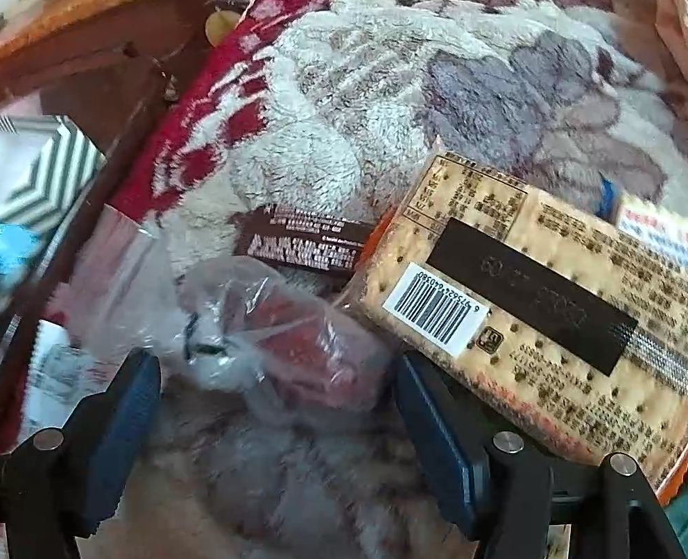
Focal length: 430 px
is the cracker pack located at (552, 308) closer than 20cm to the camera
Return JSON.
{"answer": true}
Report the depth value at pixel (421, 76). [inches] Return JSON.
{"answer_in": 7.7}
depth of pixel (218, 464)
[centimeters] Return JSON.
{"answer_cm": 12.7}
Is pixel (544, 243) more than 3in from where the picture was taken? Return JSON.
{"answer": true}
